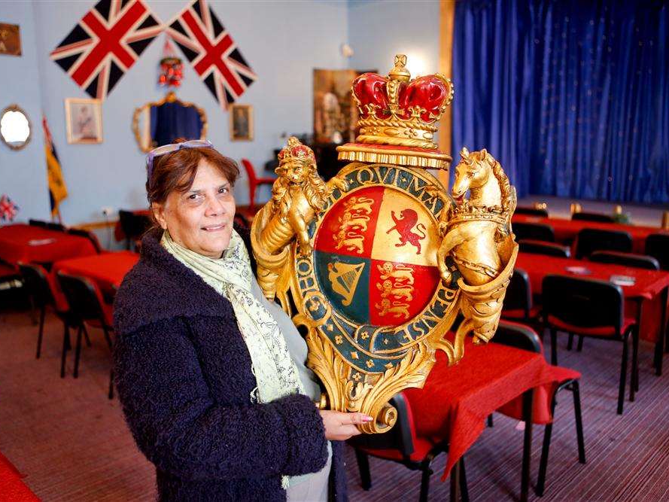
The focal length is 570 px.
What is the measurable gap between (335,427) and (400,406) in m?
0.94

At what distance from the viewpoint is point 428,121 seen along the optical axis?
3.82ft

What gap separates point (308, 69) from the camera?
10.3 m

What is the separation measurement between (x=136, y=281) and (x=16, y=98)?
6.34 meters

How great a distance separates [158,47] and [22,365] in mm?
5488

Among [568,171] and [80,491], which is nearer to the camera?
[80,491]

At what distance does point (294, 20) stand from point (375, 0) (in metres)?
1.57

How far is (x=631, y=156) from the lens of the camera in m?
8.29

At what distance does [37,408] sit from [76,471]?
917 mm

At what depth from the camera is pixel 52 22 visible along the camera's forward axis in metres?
7.26

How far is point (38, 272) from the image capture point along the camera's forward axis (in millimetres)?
4213

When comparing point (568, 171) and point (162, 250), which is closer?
point (162, 250)

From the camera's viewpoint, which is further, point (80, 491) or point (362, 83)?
point (80, 491)

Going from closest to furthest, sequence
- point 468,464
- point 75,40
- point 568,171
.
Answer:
point 468,464, point 75,40, point 568,171

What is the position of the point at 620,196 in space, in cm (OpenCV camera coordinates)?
(424, -80, 852)

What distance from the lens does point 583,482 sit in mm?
2864

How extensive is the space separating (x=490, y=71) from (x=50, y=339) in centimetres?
768

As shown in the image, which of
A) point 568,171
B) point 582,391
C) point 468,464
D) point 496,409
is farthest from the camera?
point 568,171

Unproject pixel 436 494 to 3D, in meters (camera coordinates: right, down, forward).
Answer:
(0.49, 1.17, 2.76)

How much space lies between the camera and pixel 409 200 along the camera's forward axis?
45.4 inches

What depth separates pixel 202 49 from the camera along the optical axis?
875cm

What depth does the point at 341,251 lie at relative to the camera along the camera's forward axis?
1.20 m

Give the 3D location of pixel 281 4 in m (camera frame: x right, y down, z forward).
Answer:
(-0.90, -4.18, 9.72)
